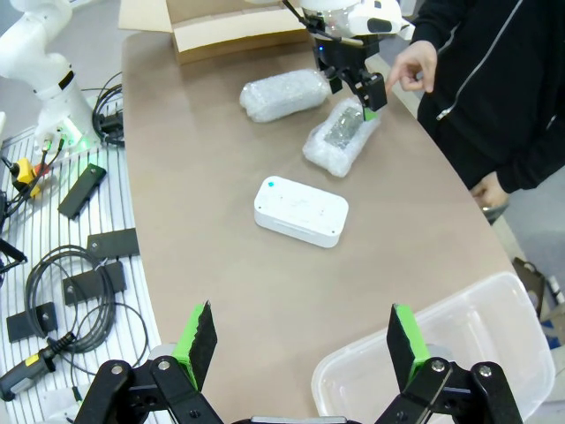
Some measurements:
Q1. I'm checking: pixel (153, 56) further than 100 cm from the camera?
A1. nope

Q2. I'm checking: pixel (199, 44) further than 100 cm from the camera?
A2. nope

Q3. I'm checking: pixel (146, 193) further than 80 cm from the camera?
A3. nope

